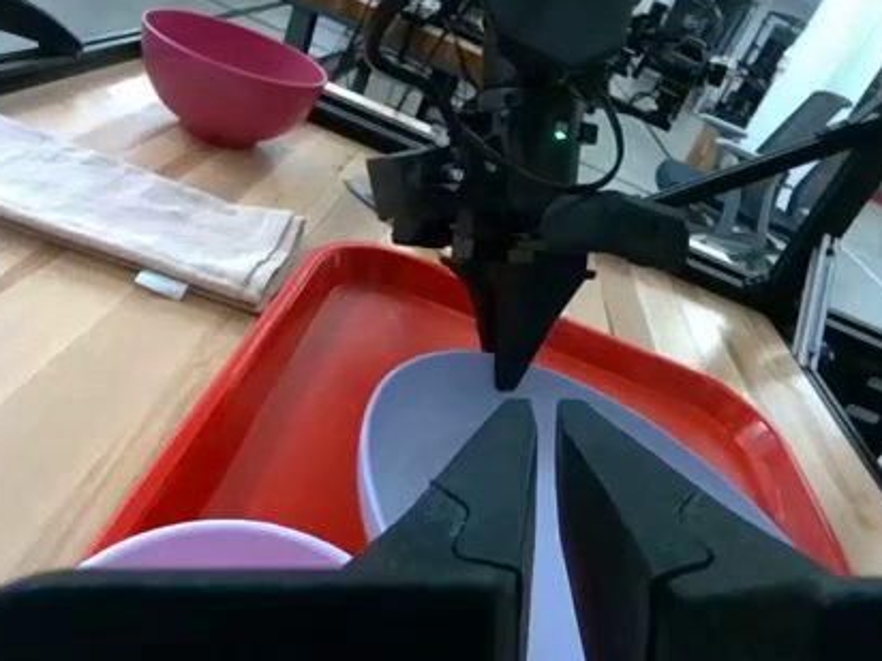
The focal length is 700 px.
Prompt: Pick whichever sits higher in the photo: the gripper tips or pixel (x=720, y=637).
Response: the gripper tips

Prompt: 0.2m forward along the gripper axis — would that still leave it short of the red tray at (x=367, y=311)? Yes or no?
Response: yes

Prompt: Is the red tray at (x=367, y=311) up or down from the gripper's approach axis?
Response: down

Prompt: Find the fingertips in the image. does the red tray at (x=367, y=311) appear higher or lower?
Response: higher

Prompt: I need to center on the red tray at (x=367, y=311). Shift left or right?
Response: left

